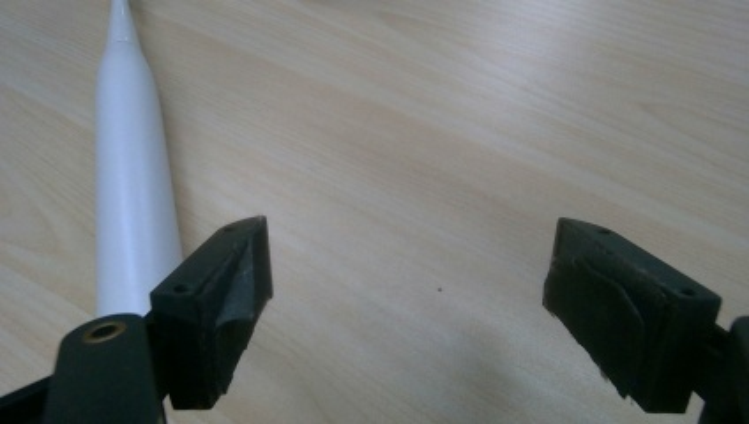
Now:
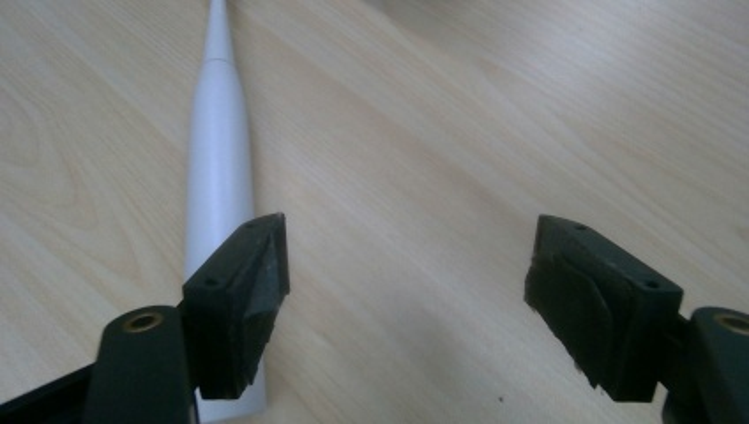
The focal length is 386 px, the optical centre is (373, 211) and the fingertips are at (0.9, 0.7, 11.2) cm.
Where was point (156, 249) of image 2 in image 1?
[76, 223]
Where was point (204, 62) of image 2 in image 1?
[106, 47]
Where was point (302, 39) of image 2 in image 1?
[209, 25]
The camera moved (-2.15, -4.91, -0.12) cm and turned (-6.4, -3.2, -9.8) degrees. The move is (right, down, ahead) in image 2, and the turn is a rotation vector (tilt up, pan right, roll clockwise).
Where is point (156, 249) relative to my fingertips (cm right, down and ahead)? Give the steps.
Same point in image 1: (76, 223)
Lens distortion: small
Corrected for the turn = (76, 223) rotated by (6.4, 3.2, 9.8) degrees = (112, 133)
Shift in y = 133 − 249 = -116 px
Pixels from centre = 133 − 211 = -78 px
Depth = (focal length × move down − pixels from centre × move ahead) ÷ shift = (386 × (-4.91) − (-78) × (-0.12)) ÷ (-116) = (-1895.26 − 9.36) ÷ (-116) = -1904.62 ÷ (-116) = 16.4 cm
Right of the camera = (x − centre x) × depth ÷ focal length = (156 − 373) × 16.4 ÷ 386 = -9.2 cm
Down from the camera = (y − centre y) × depth ÷ focal length = (249 − 211) × 16.4 ÷ 386 = 1.6 cm
Offset = (right, down, depth) − fingertips = (-9.2, 1.6, 16.4) − (0.9, 0.7, 11.2) = (-10.1, 0.9, 5.2) cm
Between the fingers? no
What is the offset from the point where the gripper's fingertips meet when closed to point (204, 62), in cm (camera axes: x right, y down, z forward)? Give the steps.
Same point in image 1: (106, 47)
Lens distortion: small
Corrected for the turn = (106, 47) rotated by (6.4, 3.2, 9.8) degrees = (157, -43)
Shift in y = -43 − 62 = -105 px
Pixels from centre = -43 − 211 = -254 px
Depth = (focal length × move down − pixels from centre × move ahead) ÷ shift = (386 × (-4.91) − (-254) × (-0.12)) ÷ (-105) = (-1895.26 − 30.48) ÷ (-105) = -1925.74 ÷ (-105) = 18.3 cm
Right of the camera ≈ -8.2 cm
Down from the camera ≈ -7.2 cm
Offset = (right, down, depth) − fingertips = (-8.2, -7.2, 18.3) − (0.9, 0.7, 11.2) = (-9.1, -7.9, 7.1) cm
Between the fingers? no
